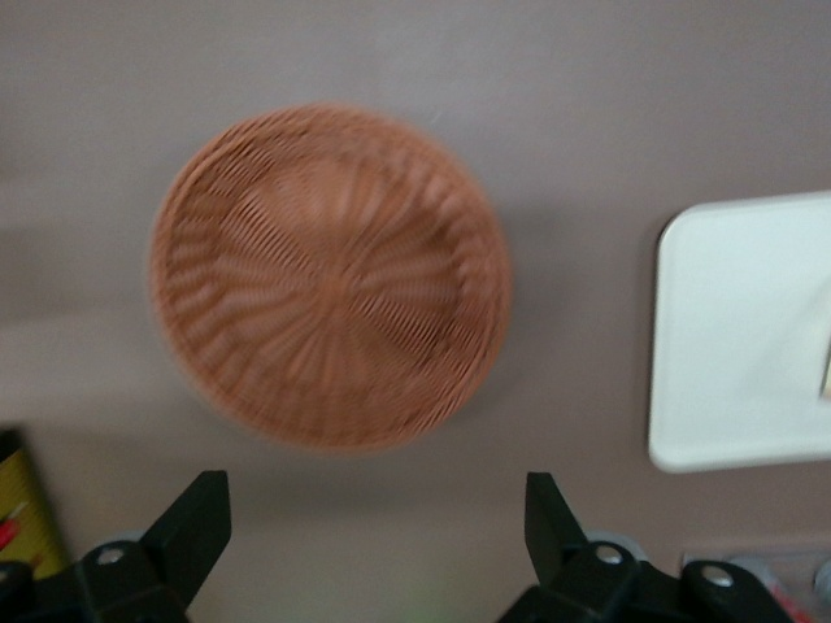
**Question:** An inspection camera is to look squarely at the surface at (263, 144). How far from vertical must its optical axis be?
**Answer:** 60 deg.

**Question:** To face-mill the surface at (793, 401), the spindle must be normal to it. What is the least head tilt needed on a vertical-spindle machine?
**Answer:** 1 deg.

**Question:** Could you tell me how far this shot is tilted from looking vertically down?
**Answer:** 19 deg.

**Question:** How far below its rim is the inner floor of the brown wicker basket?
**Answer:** 46 millimeters.

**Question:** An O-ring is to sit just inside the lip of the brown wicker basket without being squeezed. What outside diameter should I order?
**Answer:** 275 millimeters.

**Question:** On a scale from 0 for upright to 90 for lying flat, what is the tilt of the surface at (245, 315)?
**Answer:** 86 deg.

